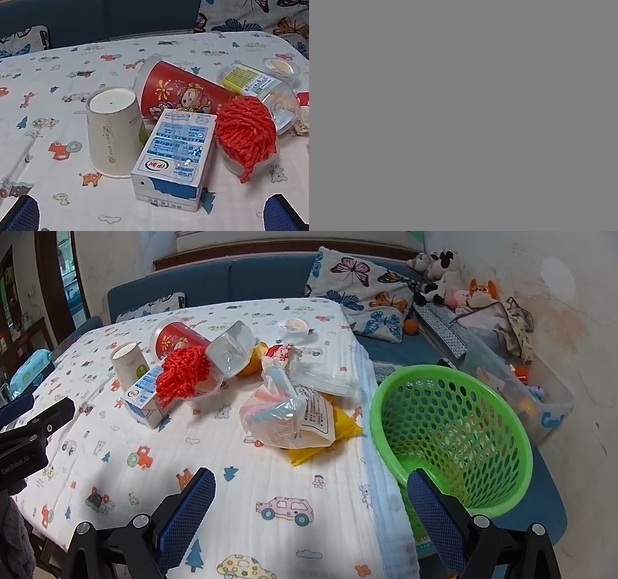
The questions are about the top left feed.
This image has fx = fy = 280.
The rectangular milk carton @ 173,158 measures 0.063 m across.
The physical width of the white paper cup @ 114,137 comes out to 0.056 m.
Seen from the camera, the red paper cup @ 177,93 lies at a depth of 0.321 m.
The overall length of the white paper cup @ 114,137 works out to 0.100 m.
